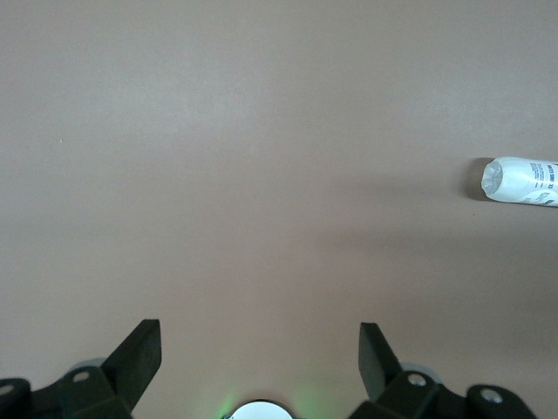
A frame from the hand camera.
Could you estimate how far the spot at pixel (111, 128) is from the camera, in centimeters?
60.2 centimeters.
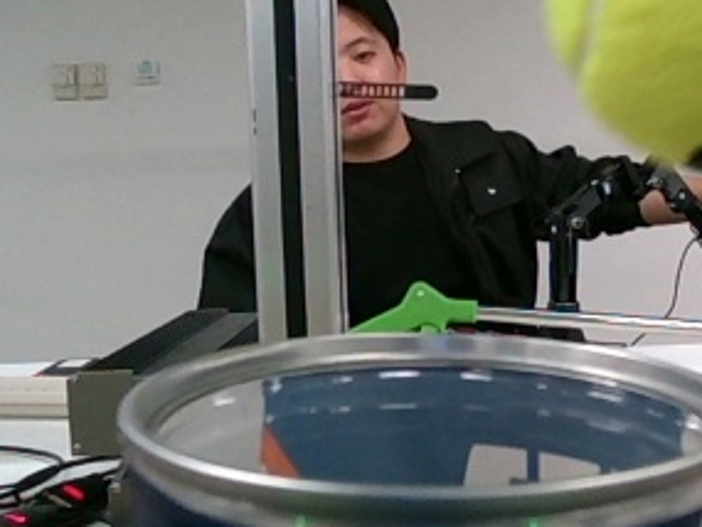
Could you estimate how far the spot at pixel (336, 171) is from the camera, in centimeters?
49.3 centimeters.
